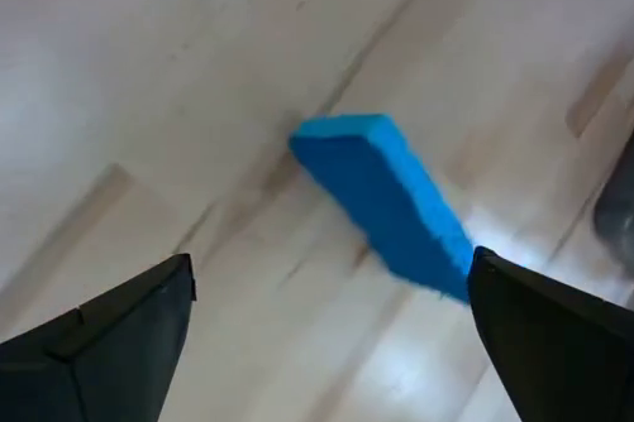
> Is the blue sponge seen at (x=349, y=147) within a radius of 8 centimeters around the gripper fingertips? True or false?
true
